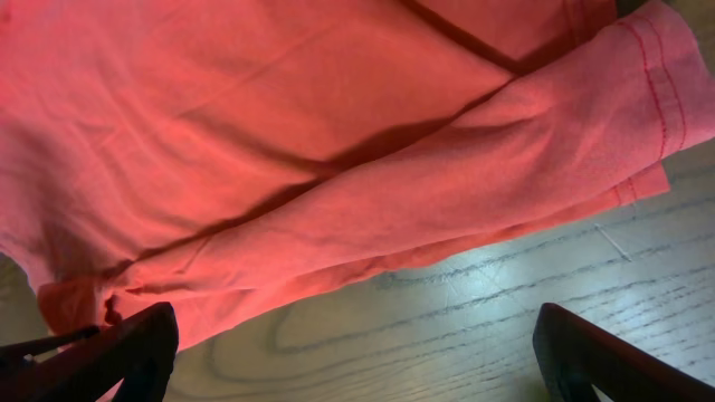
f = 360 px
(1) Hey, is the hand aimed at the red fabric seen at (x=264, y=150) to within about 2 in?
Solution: No.
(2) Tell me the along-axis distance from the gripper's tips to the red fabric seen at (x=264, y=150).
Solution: 17.5 cm.
